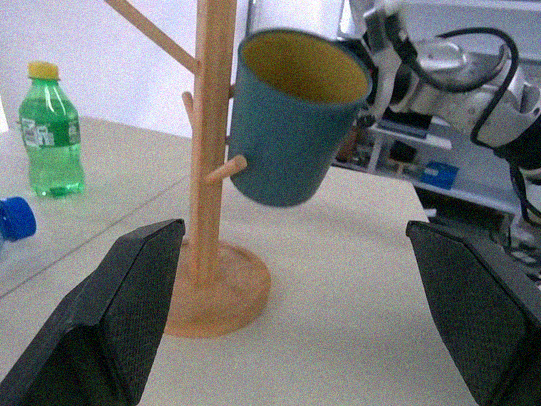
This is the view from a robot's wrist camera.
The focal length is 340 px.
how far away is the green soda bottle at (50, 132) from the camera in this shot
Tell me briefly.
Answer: Roughly 39.6 cm.
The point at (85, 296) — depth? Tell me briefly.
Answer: About 6.1 cm.
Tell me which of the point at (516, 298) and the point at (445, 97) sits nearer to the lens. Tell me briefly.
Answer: It's the point at (516, 298).
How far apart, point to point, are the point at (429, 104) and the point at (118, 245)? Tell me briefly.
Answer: Somewhere around 33.7 cm.
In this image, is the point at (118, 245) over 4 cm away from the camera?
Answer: yep
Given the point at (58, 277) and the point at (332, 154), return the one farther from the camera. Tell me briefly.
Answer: The point at (58, 277), it's more distant.
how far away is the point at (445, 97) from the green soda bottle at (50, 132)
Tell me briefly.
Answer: Close to 44.1 cm.
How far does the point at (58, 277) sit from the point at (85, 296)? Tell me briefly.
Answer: About 29.3 cm, straight-line.
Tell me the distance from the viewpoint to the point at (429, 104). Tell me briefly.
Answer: That's 32.9 cm.
